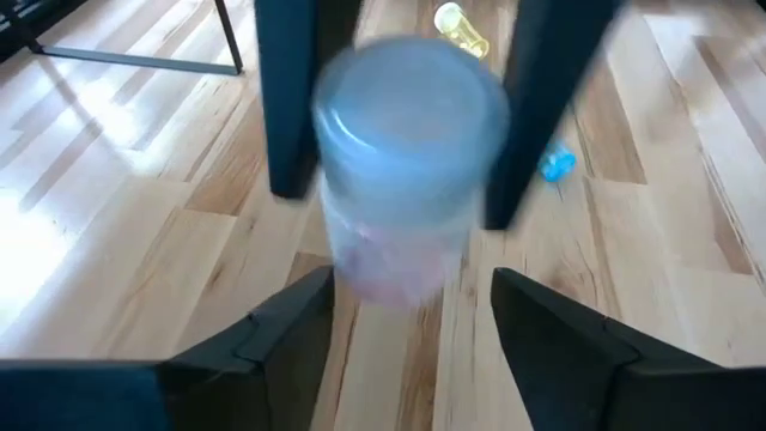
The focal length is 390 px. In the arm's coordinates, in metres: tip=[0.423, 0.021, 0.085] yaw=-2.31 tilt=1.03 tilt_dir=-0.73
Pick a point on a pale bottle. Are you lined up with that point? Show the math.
Pale bottle: at (411, 168)
Spot straight below the gripper: (421, 286)
Gap right in the picture ~ -0.005 m
Gap up in the picture ~ -0.002 m
Picture right, in the arm's axes = (cos(yaw), sin(yaw)) = (cos(-2.31), sin(-2.31)) = (-0.674, -0.739)
Picture up, in the arm's axes = (-sin(yaw), cos(yaw)) = (0.739, -0.674)
Move = gap right * picture right + gap up * picture up = -0.005 * (-0.674, -0.739) + (-0.002) * (0.739, -0.674) = (0.002, 0.005) m
Target = tip + move = (0.423, 0.021) + (0.002, 0.005) = (0.425, 0.026) m
Length of the move = sqrt(0.002**2 + 0.005**2) = 0.005 m
Lined up (within 0.02 m)? 0.005 < 0.02, so yes
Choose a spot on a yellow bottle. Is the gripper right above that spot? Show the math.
Yellow bottle: at (461, 30)
Spot straight below the gripper: (421, 286)
Gap right in the picture ~ 0.058 m
Gap up in the picture ~ 0.309 m
Picture right, in the arm's axes = (cos(yaw), sin(yaw)) = (cos(-2.31), sin(-2.31)) = (-0.674, -0.739)
Picture up, in the arm's axes = (-sin(yaw), cos(yaw)) = (0.739, -0.674)
Move = gap right * picture right + gap up * picture up = 0.058 * (-0.674, -0.739) + 0.309 * (0.739, -0.674) = (0.189, -0.251) m
Target = tip + move = (0.423, 0.021) + (0.189, -0.251) = (0.612, -0.230) m
Length of the move = sqrt(0.189**2 + (-0.251)**2) = 0.314 m
Lined up (within 0.02 m)? 0.314 >= 0.02, so no
